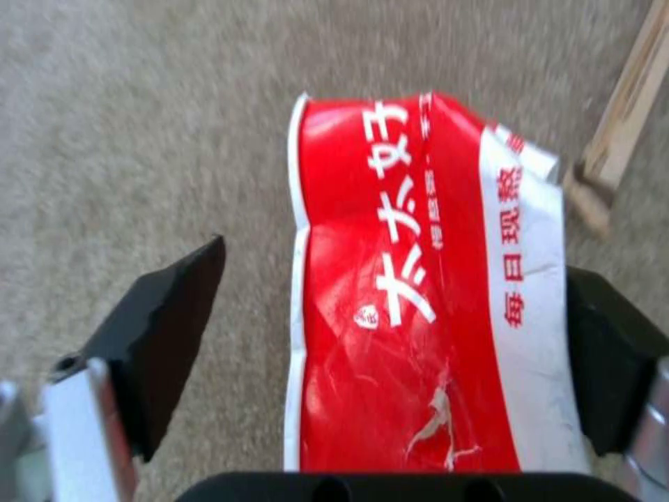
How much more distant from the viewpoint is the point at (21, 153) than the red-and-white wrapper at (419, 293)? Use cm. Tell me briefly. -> 8 centimeters.
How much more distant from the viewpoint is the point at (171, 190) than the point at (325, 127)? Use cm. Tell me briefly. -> 4 centimeters.
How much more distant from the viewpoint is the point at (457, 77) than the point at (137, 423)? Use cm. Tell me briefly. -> 8 centimeters.
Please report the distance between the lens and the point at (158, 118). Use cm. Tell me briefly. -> Estimated at 17 centimeters.
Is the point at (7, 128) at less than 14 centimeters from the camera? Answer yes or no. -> No.
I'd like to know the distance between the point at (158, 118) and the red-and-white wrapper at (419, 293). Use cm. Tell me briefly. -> My estimate is 15 centimeters.
